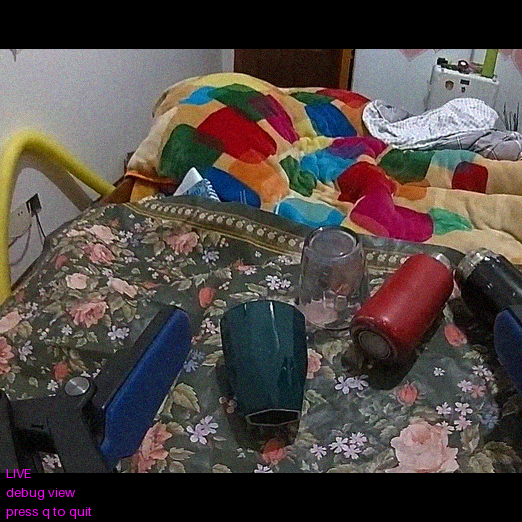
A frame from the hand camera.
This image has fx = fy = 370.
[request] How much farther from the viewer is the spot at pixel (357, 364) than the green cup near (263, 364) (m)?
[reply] 0.054m
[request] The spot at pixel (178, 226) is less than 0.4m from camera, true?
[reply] no
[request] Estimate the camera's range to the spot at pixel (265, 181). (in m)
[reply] 0.671m
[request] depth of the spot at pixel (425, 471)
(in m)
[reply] 0.228m
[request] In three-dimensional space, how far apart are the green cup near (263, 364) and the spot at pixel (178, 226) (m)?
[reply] 0.411m
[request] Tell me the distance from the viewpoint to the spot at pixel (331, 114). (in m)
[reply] 0.949m
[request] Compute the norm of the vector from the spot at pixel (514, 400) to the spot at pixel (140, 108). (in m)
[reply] 1.922m
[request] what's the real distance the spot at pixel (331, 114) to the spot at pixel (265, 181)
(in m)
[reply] 0.423m
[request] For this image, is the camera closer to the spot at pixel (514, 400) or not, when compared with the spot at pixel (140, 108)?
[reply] yes
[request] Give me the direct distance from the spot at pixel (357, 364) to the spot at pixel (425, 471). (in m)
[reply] 0.118m
